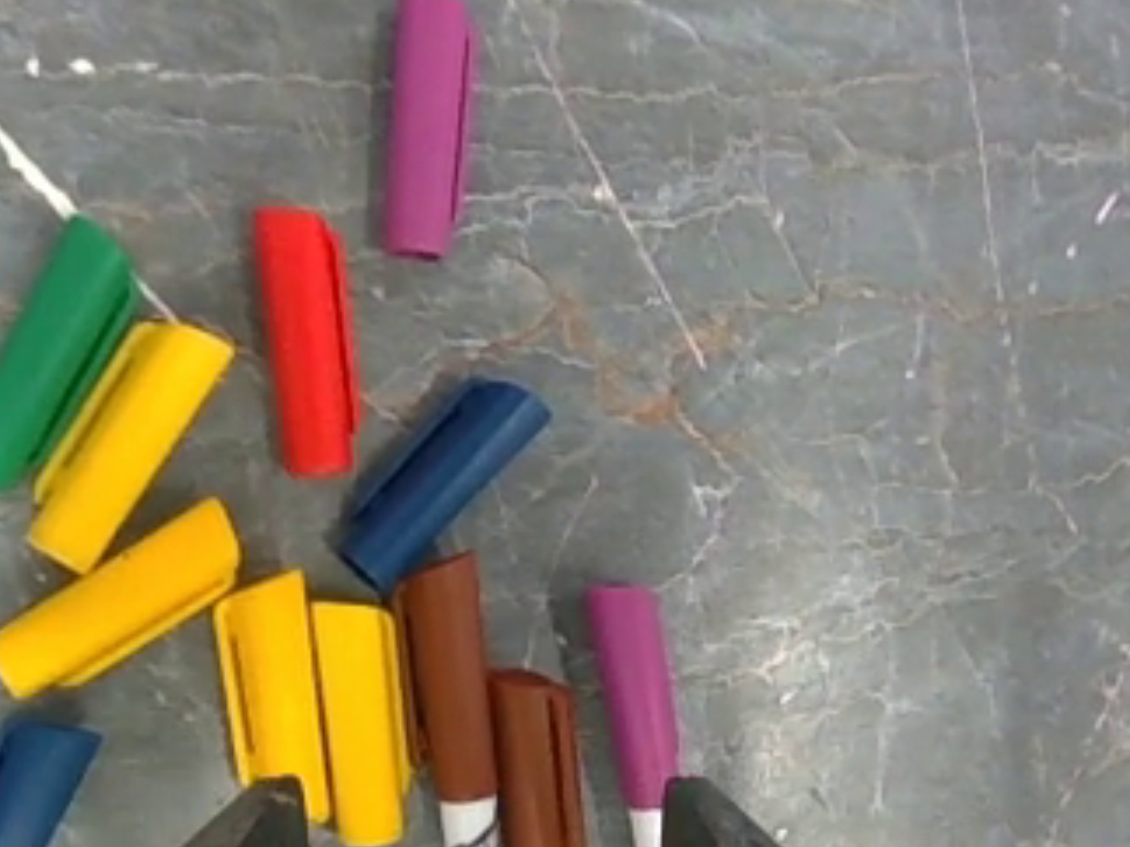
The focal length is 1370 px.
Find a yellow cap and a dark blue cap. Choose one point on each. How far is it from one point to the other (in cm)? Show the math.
Yellow cap: at (64, 642), depth ≈ 20.6 cm
Dark blue cap: at (40, 757), depth ≈ 20.7 cm
Offset across the image ≈ 1.8 cm
Depth offset = 20.7 − 20.6 = 0.1 cm
Straight-line distance = √(offset across the image² + depth offset²) = √(1.8² + 0.1²) = 1.8 cm
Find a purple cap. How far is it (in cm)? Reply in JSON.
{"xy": [428, 22], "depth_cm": 21.6}
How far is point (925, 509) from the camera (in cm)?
27.4
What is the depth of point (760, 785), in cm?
26.7
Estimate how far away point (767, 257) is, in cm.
25.5
